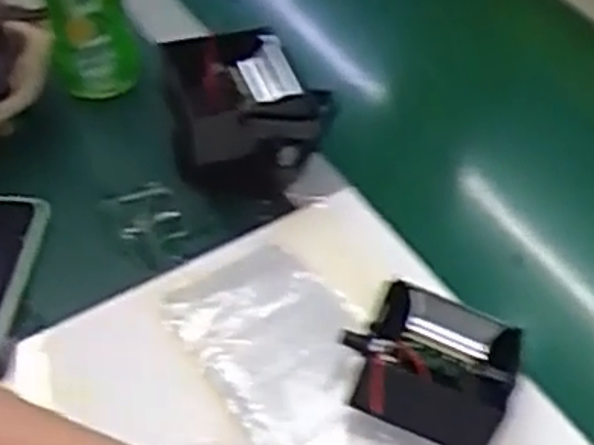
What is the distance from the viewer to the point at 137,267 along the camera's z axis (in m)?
0.61

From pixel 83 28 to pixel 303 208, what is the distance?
0.18 m

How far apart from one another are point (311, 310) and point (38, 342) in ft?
0.53

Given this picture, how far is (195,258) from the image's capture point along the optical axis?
603 millimetres

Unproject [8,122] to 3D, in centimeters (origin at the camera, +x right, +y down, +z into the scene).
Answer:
(-19.3, -6.6, 64.4)

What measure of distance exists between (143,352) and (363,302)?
0.13 metres

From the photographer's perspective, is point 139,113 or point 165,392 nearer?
point 165,392

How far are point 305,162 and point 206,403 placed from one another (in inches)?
7.94

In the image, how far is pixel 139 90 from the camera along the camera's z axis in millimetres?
693

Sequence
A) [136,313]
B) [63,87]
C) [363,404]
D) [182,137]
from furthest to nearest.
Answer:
[63,87] > [182,137] > [136,313] > [363,404]

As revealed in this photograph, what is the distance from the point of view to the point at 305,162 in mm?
660

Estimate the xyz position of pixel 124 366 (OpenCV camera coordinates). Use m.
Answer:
(-0.100, 0.083, 0.548)

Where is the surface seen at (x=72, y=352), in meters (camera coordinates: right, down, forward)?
(-0.130, 0.076, 0.554)

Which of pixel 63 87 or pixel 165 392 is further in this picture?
pixel 63 87

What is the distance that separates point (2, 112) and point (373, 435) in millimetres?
322

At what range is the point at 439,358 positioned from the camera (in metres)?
0.54

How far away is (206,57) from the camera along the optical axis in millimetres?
629

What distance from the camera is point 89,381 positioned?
544mm

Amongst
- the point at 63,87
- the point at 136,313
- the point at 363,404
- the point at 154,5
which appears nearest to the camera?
the point at 363,404

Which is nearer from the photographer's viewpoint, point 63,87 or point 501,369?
point 501,369

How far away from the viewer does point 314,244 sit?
0.60 m

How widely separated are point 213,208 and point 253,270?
0.221ft

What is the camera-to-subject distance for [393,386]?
0.49m
